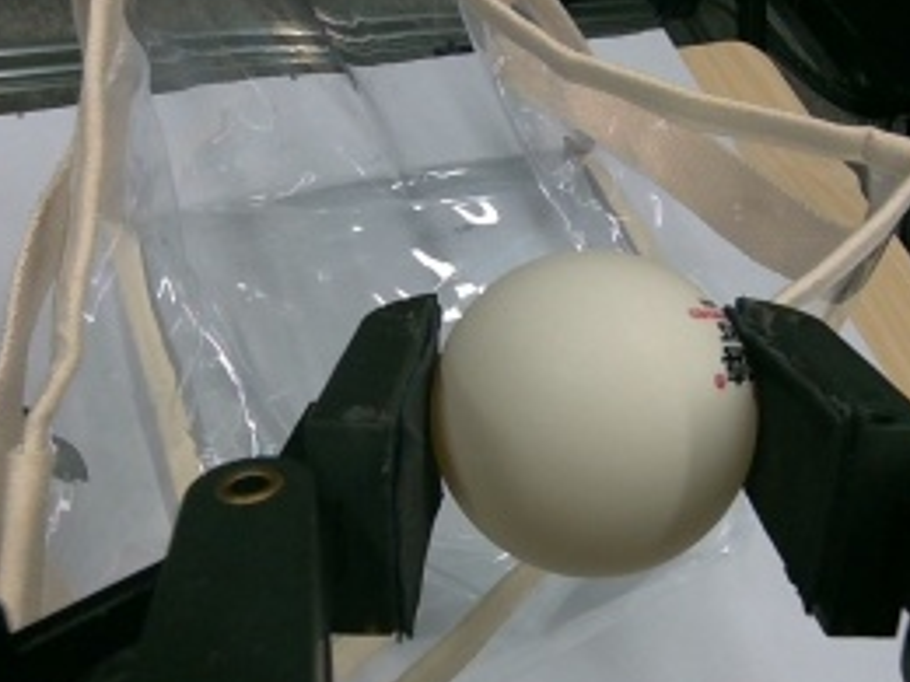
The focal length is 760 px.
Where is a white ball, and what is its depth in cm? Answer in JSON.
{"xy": [593, 410], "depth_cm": 8.1}
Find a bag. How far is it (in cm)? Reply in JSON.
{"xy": [306, 176], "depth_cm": 37.3}
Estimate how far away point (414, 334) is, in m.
0.091
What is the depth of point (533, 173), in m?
0.409
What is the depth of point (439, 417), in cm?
8.9
